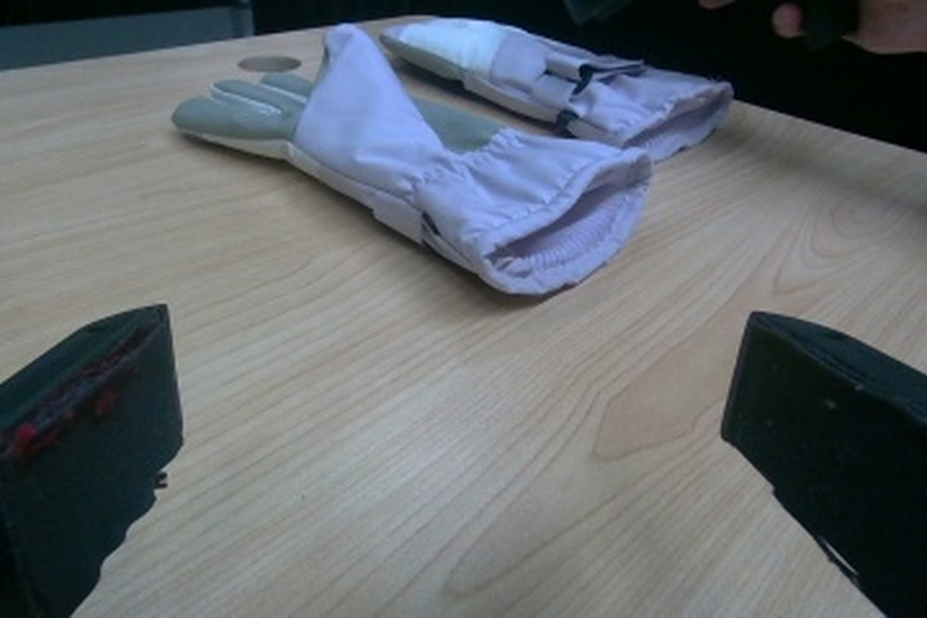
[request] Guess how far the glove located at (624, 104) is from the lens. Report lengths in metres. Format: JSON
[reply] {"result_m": 0.317}
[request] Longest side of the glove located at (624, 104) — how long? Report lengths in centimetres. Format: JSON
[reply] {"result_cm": 23.9}
